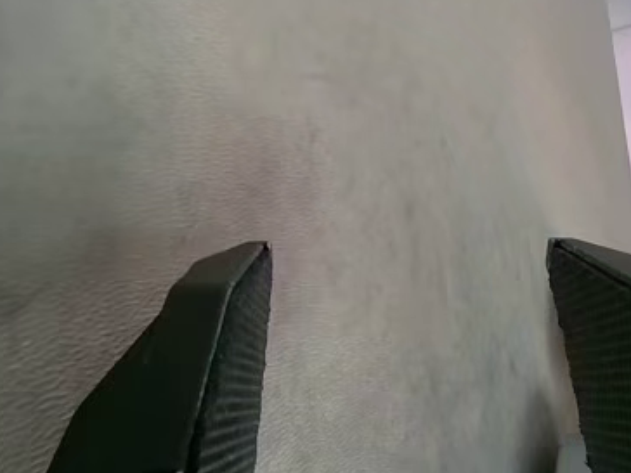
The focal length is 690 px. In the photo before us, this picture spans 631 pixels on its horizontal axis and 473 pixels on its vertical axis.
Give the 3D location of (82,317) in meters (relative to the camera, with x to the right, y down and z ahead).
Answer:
(-0.032, 0.011, 0.096)

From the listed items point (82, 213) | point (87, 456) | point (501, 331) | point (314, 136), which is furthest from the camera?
point (501, 331)

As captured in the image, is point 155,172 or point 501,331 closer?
point 155,172

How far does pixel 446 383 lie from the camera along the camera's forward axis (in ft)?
0.682

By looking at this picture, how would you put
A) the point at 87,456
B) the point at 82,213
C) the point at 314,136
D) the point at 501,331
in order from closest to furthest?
1. the point at 87,456
2. the point at 82,213
3. the point at 314,136
4. the point at 501,331

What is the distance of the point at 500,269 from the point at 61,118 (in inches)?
8.07

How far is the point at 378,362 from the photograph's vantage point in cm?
17.3

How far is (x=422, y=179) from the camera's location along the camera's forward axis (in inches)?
8.54

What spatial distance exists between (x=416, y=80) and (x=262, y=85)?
9.5 centimetres

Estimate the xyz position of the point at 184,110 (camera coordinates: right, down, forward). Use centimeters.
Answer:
(-2.3, -2.3, 12.2)

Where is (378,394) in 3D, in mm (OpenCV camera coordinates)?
(16, 39, 170)

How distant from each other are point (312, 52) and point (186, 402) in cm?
12.0

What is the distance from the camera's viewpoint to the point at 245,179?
136 millimetres

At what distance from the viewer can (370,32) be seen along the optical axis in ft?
0.660

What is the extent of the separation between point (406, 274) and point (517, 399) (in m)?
0.098

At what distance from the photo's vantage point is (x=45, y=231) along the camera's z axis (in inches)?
3.69

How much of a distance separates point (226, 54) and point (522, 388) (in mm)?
192

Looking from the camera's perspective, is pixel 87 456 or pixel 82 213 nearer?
pixel 87 456

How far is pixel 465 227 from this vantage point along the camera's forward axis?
24.4 centimetres

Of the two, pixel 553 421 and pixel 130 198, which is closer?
pixel 130 198

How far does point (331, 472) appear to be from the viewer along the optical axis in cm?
14.5

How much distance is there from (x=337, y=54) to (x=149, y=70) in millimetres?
76

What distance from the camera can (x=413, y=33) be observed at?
0.762ft
